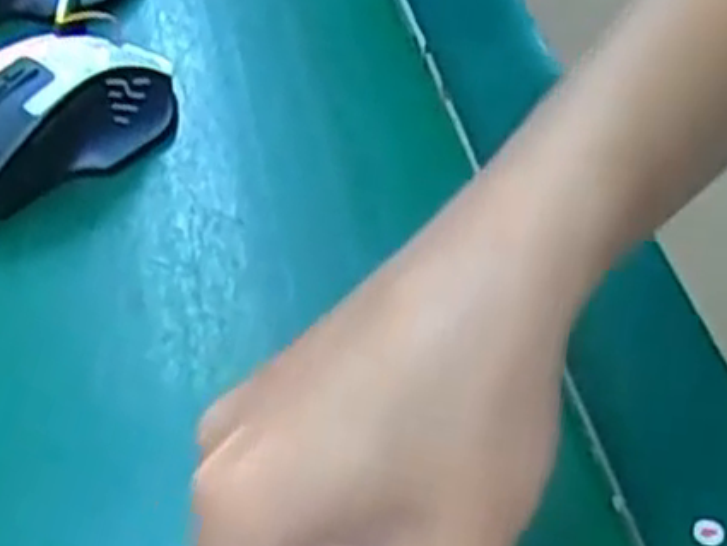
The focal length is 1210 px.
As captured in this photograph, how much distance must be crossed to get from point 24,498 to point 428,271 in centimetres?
18.8

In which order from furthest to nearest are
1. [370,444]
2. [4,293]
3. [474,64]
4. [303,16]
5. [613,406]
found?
[303,16] > [474,64] > [4,293] > [613,406] > [370,444]

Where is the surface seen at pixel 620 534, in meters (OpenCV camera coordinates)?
(0.076, 0.077, 0.370)

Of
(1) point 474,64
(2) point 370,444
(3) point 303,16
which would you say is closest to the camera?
(2) point 370,444

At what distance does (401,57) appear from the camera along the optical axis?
0.536 meters

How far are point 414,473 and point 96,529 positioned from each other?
14.9cm

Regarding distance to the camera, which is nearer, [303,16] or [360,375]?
[360,375]

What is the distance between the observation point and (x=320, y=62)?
538mm

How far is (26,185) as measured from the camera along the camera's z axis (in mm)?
470

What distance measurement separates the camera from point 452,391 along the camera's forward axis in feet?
0.861

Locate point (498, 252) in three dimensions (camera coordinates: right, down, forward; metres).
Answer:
(0.030, -0.005, 0.269)

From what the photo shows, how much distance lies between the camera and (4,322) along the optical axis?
0.451 meters

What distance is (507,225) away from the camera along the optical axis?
27.1 centimetres

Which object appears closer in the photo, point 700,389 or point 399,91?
point 700,389

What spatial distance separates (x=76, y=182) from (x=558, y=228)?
0.262 m

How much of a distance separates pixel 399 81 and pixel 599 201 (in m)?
0.260

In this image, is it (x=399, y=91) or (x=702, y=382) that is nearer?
(x=702, y=382)

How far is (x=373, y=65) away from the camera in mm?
532

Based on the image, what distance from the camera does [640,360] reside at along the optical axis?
1.277 feet

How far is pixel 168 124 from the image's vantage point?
50.2 cm

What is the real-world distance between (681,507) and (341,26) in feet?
0.925

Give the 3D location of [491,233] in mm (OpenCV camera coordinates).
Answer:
(28, -9, 271)

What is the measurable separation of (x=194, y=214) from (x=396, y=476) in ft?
0.741
